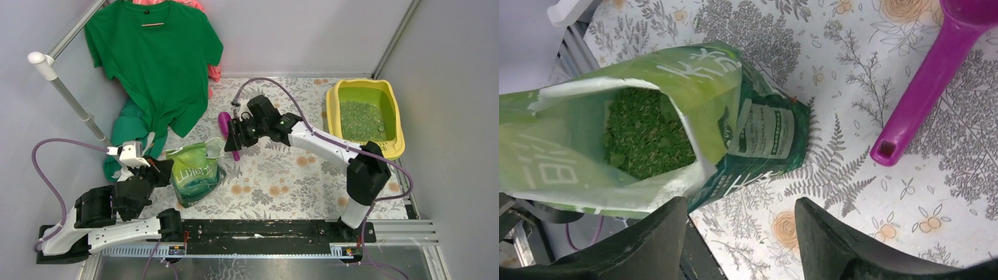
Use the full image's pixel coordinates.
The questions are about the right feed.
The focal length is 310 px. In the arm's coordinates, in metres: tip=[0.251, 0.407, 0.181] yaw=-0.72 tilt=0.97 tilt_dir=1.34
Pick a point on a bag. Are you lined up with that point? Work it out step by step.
Bag: at (758, 126)
Going straight down, the gripper lands at: (846, 175)
Error right in the image ≈ -0.043 m
Error up in the image ≈ 0.042 m
Image right, in the arm's axes = (cos(yaw), sin(yaw)) = (cos(-0.72), sin(-0.72)) = (0.752, -0.659)
Image up, in the arm's axes = (-sin(yaw), cos(yaw)) = (0.659, 0.752)
Move = error right · image right + error up · image up = -0.043 · (0.752, -0.659) + 0.042 · (0.659, 0.752) = (-0.005, 0.060) m
Target = tip + move = (0.251, 0.407) + (-0.005, 0.060) = (0.246, 0.467) m
Length of the move = √((-0.005)² + 0.060²) = 0.060 m
Lined up (within 0.02 m)? 0.060 ≥ 0.02, so no
